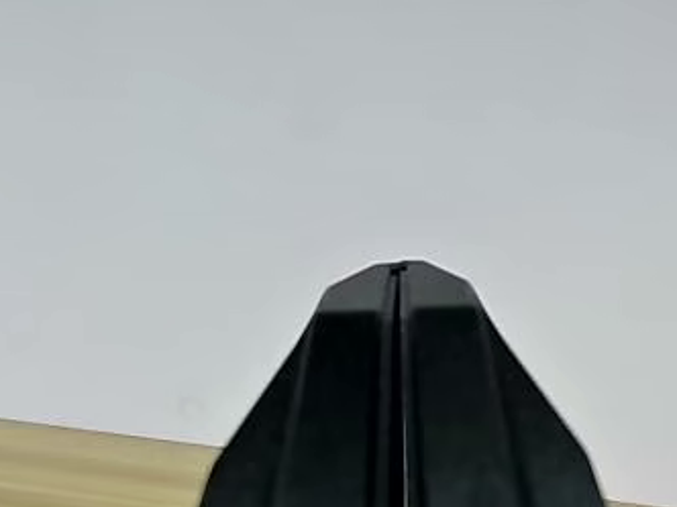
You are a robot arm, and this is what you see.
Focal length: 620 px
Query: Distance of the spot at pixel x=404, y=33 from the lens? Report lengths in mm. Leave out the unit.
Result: 594
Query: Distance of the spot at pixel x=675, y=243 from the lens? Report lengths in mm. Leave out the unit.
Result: 564
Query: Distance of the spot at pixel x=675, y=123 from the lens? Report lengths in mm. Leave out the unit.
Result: 554
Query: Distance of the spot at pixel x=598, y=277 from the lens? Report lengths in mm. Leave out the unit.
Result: 585
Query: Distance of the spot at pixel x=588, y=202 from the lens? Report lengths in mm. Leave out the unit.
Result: 583
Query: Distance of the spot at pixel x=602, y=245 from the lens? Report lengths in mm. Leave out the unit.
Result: 579
